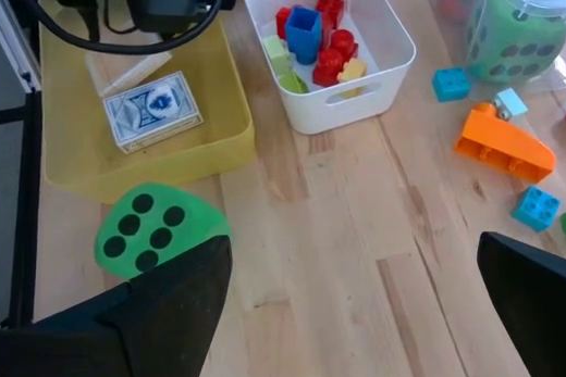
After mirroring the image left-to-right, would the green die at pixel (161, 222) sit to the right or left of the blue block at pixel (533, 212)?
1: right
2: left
1
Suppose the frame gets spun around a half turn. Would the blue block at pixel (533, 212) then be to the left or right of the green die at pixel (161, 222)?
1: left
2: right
1
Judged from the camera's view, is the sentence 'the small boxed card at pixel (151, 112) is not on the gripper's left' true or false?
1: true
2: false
2
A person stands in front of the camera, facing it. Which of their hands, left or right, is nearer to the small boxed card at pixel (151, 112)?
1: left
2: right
2
